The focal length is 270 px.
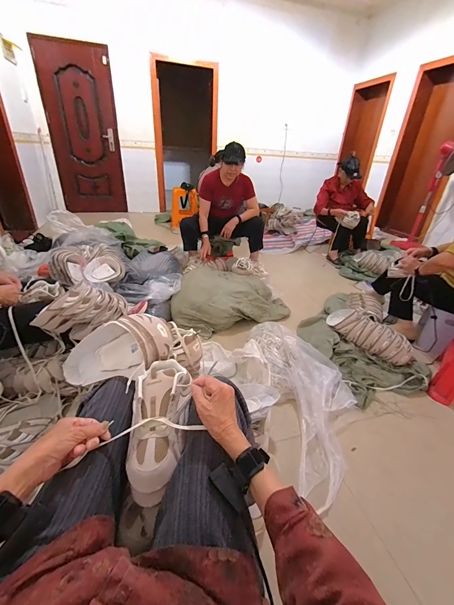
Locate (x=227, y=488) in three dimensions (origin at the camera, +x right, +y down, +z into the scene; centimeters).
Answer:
(0.1, 28.3, 40.8)

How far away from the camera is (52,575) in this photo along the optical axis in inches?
12.75

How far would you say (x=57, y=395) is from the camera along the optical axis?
98.4 centimetres

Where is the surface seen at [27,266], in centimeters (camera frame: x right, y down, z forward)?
(-138.2, -24.7, 185.4)

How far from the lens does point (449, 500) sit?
2.760 feet

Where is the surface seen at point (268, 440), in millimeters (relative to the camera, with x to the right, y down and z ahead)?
(149, 493, 956)

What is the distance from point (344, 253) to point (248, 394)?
6.345 ft

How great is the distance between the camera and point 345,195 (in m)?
2.458

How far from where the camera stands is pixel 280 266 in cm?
245.7

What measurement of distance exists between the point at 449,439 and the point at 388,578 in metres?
0.506

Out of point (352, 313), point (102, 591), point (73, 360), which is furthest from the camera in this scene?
point (352, 313)

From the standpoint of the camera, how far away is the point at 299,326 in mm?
1603

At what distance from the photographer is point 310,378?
1.139 meters

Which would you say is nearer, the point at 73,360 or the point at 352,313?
the point at 73,360

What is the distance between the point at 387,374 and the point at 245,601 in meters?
1.206

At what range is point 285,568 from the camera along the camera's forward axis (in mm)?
319

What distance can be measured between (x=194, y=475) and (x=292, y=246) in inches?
101.68

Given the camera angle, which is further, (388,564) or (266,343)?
(266,343)

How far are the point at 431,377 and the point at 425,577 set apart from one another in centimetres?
74.3

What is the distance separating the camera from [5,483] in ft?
1.158

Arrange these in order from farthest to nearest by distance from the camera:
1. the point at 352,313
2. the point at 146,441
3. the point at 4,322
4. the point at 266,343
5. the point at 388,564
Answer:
1. the point at 352,313
2. the point at 266,343
3. the point at 4,322
4. the point at 388,564
5. the point at 146,441

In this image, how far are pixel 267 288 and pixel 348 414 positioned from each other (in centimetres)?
91.4

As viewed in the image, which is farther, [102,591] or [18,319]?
[18,319]
